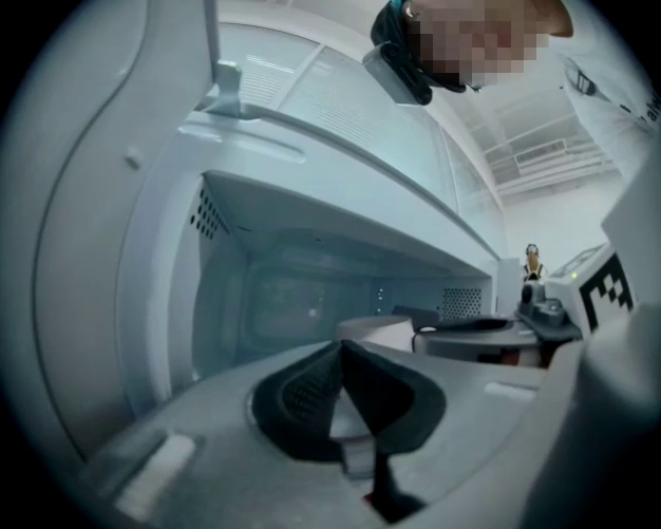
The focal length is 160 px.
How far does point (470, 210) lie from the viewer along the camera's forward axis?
1094 mm

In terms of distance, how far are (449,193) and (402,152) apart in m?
0.503

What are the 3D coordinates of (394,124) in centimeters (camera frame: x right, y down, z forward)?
(38.3, -85.0, 73.6)

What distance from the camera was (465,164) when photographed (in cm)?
126.2

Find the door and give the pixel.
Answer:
[92,227]

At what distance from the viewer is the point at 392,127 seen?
28.40 inches

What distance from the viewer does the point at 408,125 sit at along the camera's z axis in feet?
2.659

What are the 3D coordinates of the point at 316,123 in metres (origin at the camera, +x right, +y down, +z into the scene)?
(-0.057, -0.555, 0.501)

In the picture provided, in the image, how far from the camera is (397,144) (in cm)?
71.4

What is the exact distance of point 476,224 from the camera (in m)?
1.141

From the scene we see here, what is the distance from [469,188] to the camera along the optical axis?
1183 mm

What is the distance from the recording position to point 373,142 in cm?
62.9
